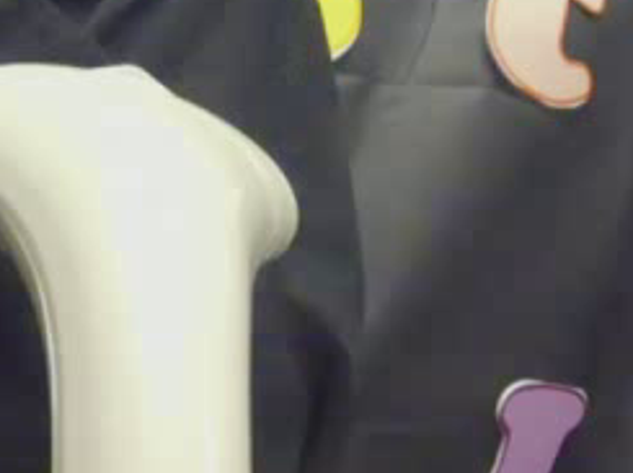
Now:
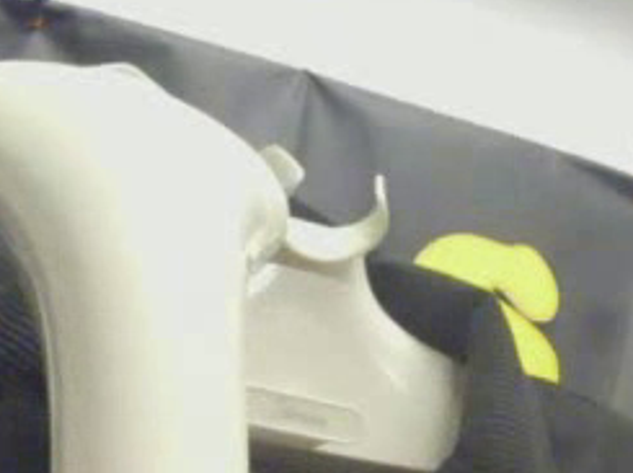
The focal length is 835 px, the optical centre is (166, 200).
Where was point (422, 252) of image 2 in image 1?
out of view
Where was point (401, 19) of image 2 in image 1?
out of view
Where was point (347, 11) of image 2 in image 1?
out of view
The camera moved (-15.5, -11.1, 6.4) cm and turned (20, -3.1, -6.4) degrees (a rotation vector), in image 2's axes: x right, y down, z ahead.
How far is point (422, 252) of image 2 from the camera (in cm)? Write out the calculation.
Same point in image 1: out of view, so can't triangulate
Depth ≈ 81.6 cm
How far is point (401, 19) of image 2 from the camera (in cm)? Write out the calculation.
Same point in image 1: out of view, so can't triangulate
Depth ≈ 149.6 cm
